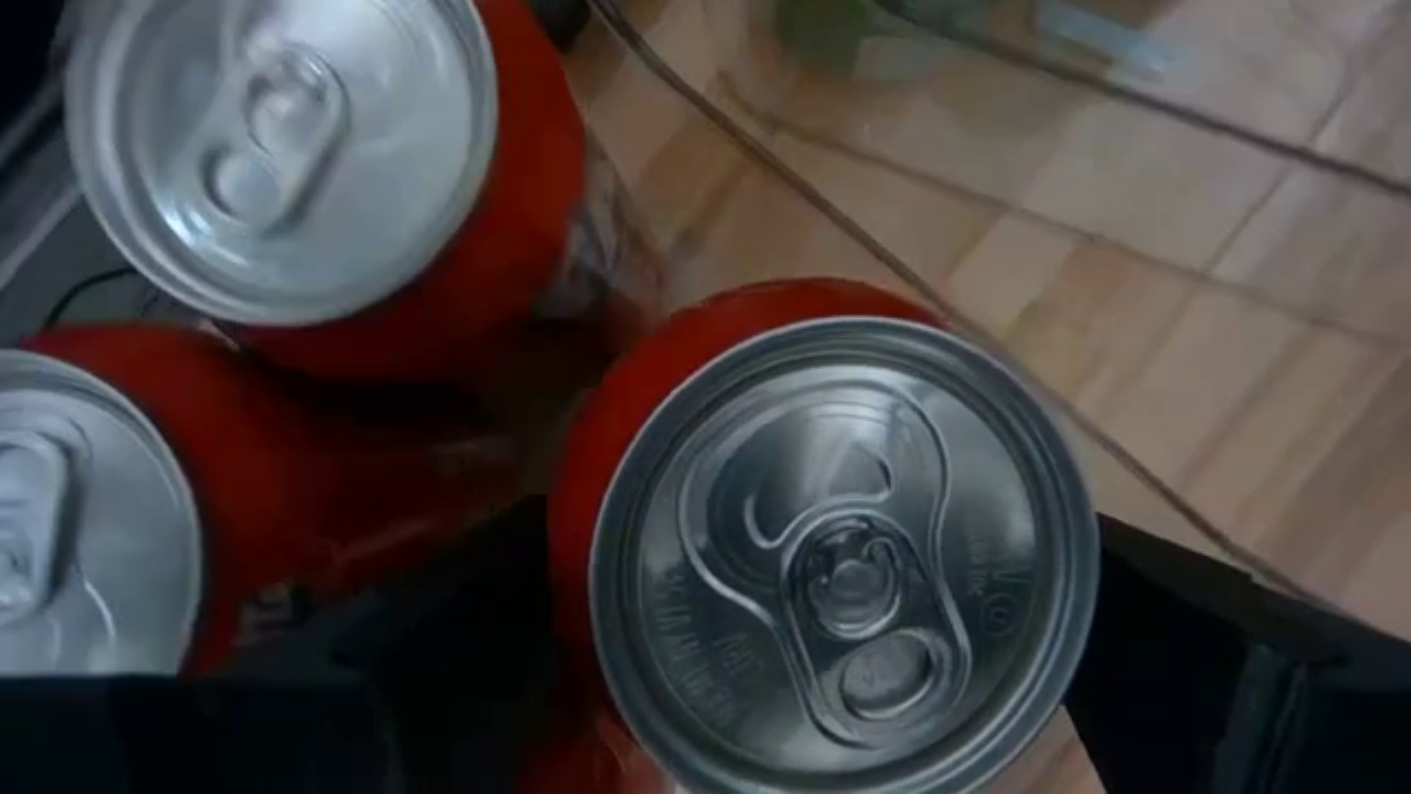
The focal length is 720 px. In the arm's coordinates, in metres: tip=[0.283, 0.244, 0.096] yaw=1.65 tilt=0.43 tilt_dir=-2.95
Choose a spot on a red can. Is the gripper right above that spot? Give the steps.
Red can: pixel (827, 530)
Going straight down, the gripper lands at: (776, 528)
Offset right in the image: about 0.004 m
Offset up in the image: about 0.004 m
Image right, in the arm's axes = (cos(yaw), sin(yaw)) = (cos(1.65), sin(1.65)) = (-0.079, 0.997)
Image up, in the arm's axes = (-sin(yaw), cos(yaw)) = (-0.997, -0.079)
Move = offset right * image right + offset up * image up = 0.004 * (-0.079, 0.997) + 0.004 * (-0.997, -0.079) = (-0.004, 0.004) m
Target = tip + move = (0.283, 0.244) + (-0.004, 0.004) = (0.279, 0.248) m
Length of the move = sqrt((-0.004)^2 + 0.004^2) = 0.006 m
Lined up (within 0.02 m)? 0.006 < 0.02, so yes
